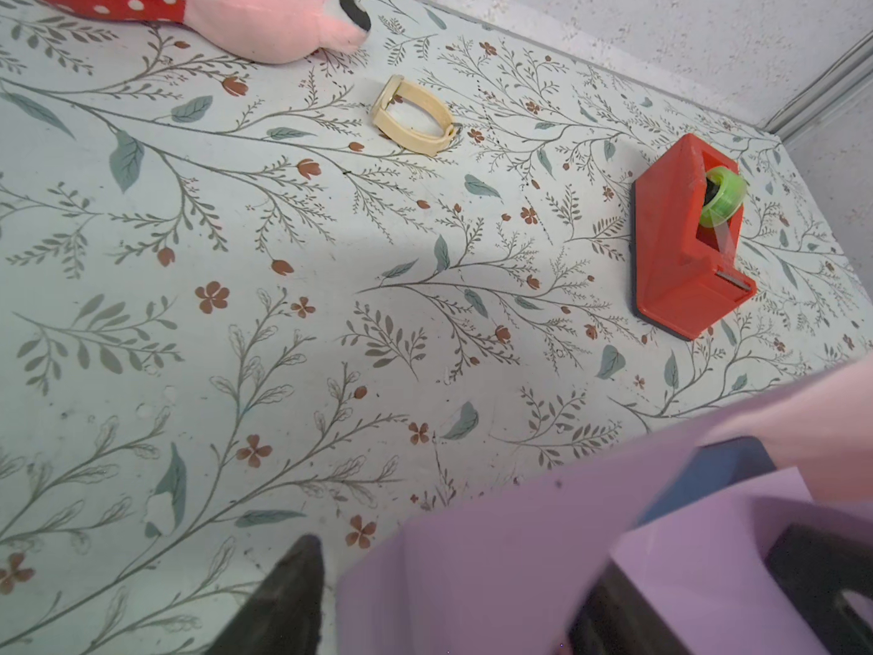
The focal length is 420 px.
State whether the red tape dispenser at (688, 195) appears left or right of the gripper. right
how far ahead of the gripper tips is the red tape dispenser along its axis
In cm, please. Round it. 28
